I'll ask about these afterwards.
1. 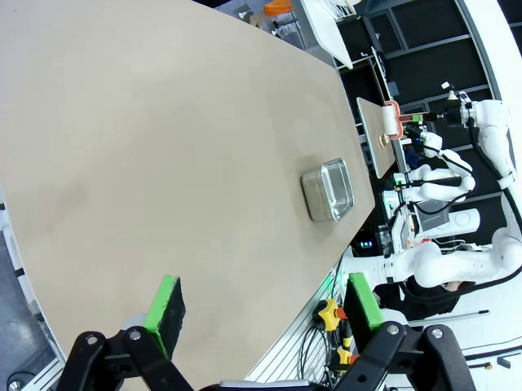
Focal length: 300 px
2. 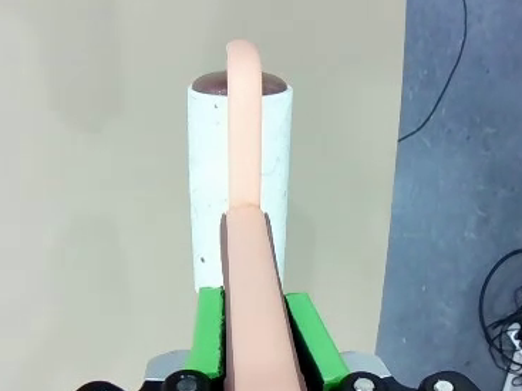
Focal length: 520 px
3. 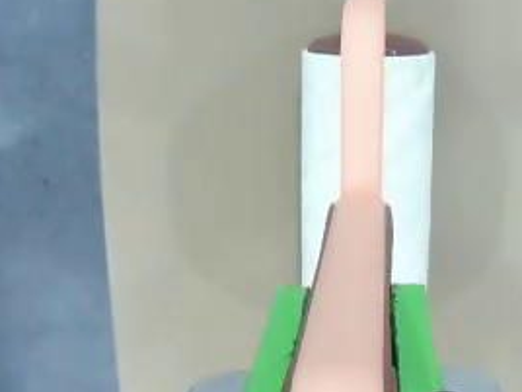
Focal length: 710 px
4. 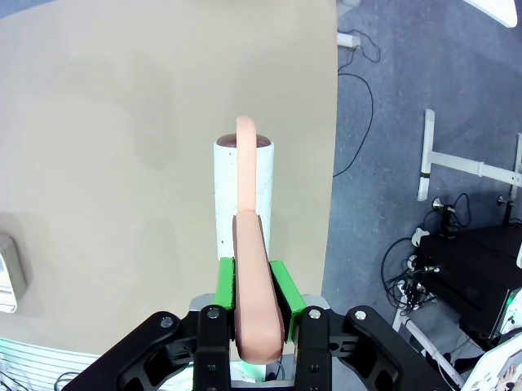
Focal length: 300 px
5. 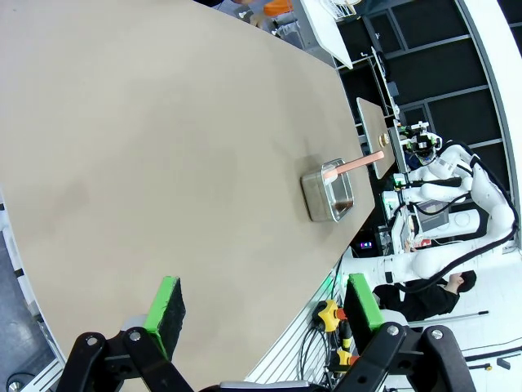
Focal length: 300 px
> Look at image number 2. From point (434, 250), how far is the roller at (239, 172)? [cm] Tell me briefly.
Straight-line distance, point (434, 250) to the roller at (239, 172): 142.7 cm.
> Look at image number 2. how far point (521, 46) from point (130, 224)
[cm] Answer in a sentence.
Between point (521, 46) and point (130, 224), the distance is 139.4 cm.
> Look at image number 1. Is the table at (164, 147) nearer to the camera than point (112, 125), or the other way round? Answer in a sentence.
The nearer to the camera, of point (112, 125) and the table at (164, 147), is point (112, 125).
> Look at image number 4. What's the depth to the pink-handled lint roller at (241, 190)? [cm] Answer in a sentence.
Measured from the camera, the pink-handled lint roller at (241, 190) is 17.9 cm away.
